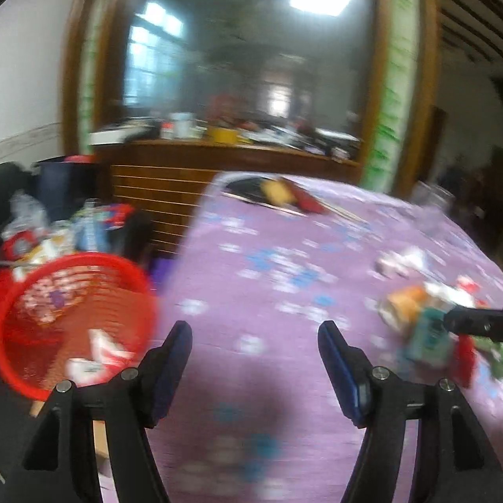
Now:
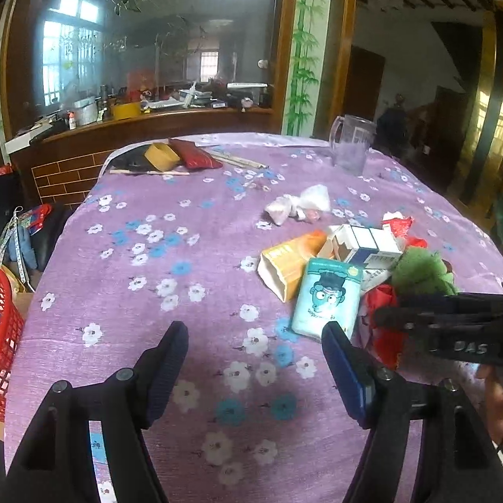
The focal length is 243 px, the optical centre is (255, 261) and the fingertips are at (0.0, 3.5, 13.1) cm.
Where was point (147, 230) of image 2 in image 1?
[282, 260]
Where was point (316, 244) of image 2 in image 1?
[416, 296]
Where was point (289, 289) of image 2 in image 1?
[406, 328]
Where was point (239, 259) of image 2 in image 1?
[367, 301]
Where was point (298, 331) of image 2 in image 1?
[415, 358]
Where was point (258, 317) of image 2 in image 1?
[386, 346]
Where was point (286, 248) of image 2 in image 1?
[404, 297]
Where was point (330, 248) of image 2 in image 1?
[436, 302]
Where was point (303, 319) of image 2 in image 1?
[419, 350]
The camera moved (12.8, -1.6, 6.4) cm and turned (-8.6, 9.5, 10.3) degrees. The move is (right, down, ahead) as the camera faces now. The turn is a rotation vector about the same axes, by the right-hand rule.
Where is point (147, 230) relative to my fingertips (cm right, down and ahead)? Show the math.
In image 1: (282, 260)
Lens distortion: too large to triangulate
Depth ≈ 31.5 cm
Right of the camera ≈ -15.2 cm
Down from the camera ≈ -4.5 cm
Offset = (right, down, depth) - fingertips = (-15.2, -4.5, 31.5) - (0.0, 3.5, 13.1) = (-15.2, -8.0, 18.4) cm
Would the fingertips close on that exact spot? no
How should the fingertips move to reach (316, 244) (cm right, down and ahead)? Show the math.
In image 1: (416, 296)
Lens distortion: too large to triangulate
Depth ≈ 28.0 cm
Right of the camera = (x - centre x) * depth / focal length = (316 - 255) * 28.0 / 243 = 7.0 cm
Down from the camera = (y - centre y) * depth / focal length = (244 - 261) * 28.0 / 243 = -2.0 cm
Offset = (right, down, depth) - fingertips = (7.0, -2.0, 28.0) - (0.0, 3.5, 13.1) = (7.0, -5.5, 14.9) cm
Would the fingertips close on that exact spot? no
